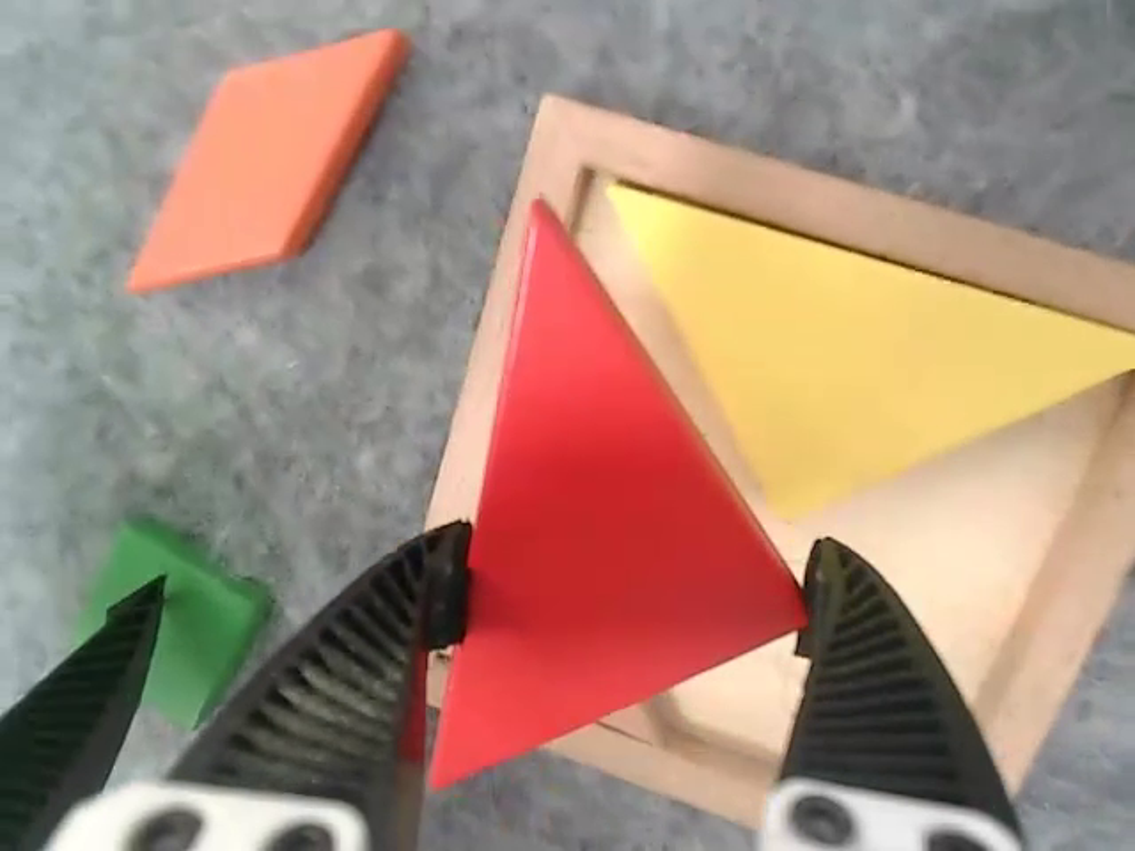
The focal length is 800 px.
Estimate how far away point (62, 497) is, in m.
0.186
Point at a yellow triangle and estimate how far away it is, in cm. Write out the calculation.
Position in the image: (836, 355)
Edge pixels: (801, 514), (876, 259)
Apparent size = √((876 − 801)² + (514 − 259)²) = 266 px
Real size ≈ 4.7 cm
Distance = focal length × real size / apparent size = 800 × 4.7 / 266 = 14.1 cm
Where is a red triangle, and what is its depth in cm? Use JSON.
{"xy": [596, 530], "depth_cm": 11.2}
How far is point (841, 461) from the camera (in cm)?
14.6
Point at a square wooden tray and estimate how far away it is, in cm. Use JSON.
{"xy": [765, 176], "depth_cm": 14.5}
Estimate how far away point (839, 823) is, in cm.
7.4
